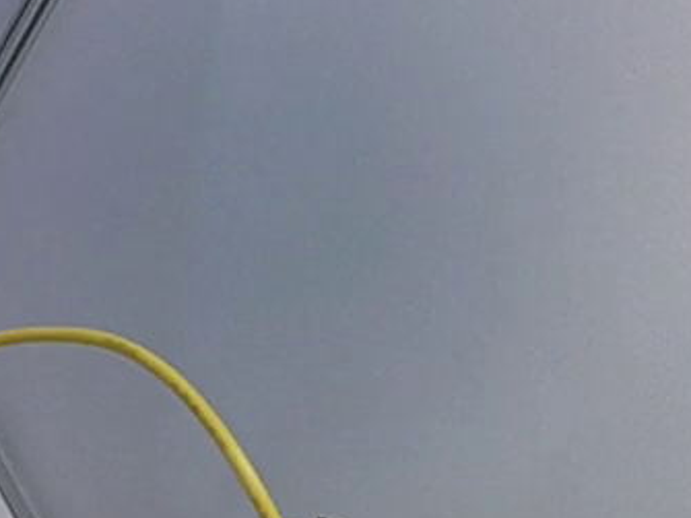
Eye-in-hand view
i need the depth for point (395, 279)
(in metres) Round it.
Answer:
Depth: 0.54 m.
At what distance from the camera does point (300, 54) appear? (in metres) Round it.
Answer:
Estimated at 0.60 m.
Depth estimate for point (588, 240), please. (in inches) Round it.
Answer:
19 in, roughly.
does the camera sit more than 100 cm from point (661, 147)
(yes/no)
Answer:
No.
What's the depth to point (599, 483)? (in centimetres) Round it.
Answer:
Roughly 45 cm.
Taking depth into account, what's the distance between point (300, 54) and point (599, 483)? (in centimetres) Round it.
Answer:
About 42 cm apart.
